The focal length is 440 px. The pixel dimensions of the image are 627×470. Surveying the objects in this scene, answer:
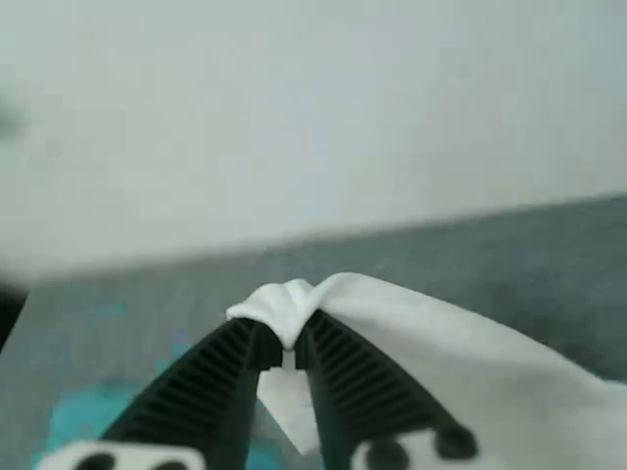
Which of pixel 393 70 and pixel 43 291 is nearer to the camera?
pixel 393 70

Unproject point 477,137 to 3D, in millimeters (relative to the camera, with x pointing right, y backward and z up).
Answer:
(158, -422, 94)

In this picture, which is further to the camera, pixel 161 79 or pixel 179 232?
pixel 179 232

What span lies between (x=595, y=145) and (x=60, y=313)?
619mm

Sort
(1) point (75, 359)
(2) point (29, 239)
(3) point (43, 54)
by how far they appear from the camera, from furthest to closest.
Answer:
1. (2) point (29, 239)
2. (1) point (75, 359)
3. (3) point (43, 54)

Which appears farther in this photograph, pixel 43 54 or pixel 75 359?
pixel 75 359

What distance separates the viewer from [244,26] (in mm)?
353

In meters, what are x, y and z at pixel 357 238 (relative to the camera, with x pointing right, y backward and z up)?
(0.053, -0.516, -0.003)

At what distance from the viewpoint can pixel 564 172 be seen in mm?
446

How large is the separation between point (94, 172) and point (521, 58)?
0.423 meters

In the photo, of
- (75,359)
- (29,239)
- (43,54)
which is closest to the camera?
(43,54)

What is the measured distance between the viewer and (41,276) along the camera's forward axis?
0.605 m

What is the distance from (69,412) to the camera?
1.402 ft

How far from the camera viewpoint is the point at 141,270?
0.566 m

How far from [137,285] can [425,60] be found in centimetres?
41.4

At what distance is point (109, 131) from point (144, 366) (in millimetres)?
241

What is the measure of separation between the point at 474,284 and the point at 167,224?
0.350 metres

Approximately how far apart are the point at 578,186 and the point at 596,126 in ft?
0.240

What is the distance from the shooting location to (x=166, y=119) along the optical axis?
1.373ft

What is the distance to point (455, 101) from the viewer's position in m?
0.397

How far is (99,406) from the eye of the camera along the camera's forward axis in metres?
0.423

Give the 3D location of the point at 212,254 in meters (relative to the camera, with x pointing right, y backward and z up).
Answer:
(-0.126, -0.557, -0.023)

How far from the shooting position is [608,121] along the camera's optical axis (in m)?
0.400
